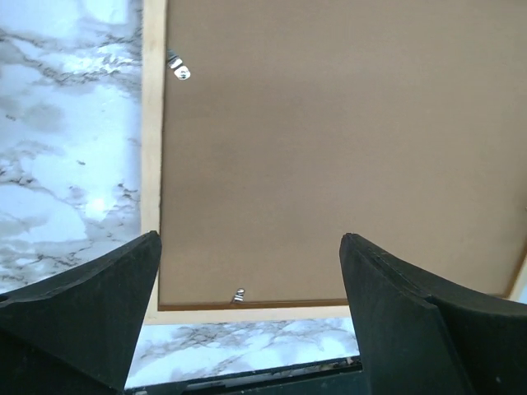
Sideways, where's the brown backing board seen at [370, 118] compared to the fingertips? A rough figure will do. Tell me briefly.
About 10 cm to the right.
How far apart sideways are the gripper tips and the small metal clip seen at [239, 296], and in what direction? A rough figure will do. Tell me briefly.
About 2 cm to the left, I think.
Work out how far the small metal clip seen at [239, 296] is from the camera's viewpoint. A rough figure will do. Tell me briefly.
Somewhere near 32 cm.
